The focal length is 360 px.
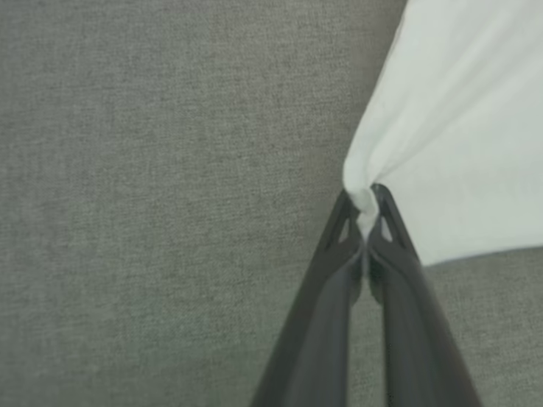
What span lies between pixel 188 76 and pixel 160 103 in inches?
0.63

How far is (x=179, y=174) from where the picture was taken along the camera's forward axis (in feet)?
0.493

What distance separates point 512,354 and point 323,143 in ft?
0.369

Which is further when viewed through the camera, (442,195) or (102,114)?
(102,114)

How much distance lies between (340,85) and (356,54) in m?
0.017

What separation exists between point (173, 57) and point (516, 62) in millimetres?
147

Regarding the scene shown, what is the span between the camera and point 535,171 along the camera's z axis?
127mm

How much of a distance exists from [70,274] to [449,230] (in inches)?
5.58

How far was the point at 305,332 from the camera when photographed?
0.065 m

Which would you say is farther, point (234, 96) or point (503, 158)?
point (234, 96)

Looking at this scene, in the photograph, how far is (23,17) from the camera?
0.173 m

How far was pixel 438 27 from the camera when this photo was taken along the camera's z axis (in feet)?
0.438

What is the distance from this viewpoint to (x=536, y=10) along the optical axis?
13.3 centimetres

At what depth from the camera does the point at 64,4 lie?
171 millimetres

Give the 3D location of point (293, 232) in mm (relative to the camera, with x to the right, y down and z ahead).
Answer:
(9, 11, 142)

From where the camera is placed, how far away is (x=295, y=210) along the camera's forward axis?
0.468 feet

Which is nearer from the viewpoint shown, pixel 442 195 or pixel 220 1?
pixel 442 195

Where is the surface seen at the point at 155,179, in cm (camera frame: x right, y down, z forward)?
(-4.4, -1.0, 15.1)

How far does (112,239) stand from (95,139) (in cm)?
4.1

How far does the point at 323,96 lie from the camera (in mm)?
148

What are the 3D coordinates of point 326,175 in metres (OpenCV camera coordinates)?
(0.022, -0.011, 0.143)
